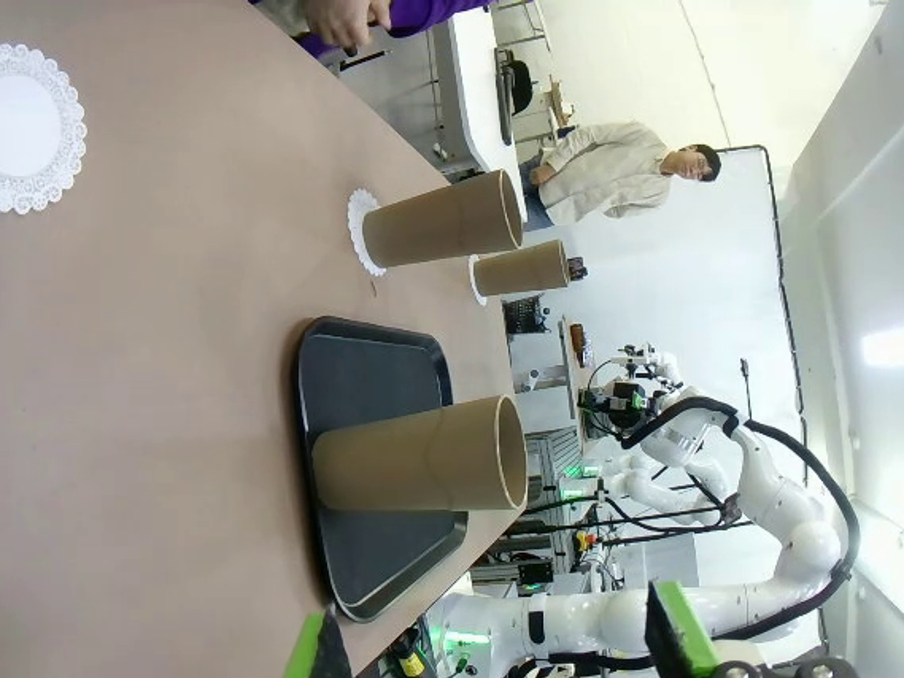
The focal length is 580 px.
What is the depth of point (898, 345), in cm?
260.6
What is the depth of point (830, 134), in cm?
311.9
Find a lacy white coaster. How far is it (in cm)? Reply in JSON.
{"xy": [43, 130], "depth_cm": 20.6}
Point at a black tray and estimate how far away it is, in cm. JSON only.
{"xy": [358, 372], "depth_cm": 53.4}
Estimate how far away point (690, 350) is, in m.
3.490
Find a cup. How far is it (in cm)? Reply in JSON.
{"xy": [456, 456], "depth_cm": 38.3}
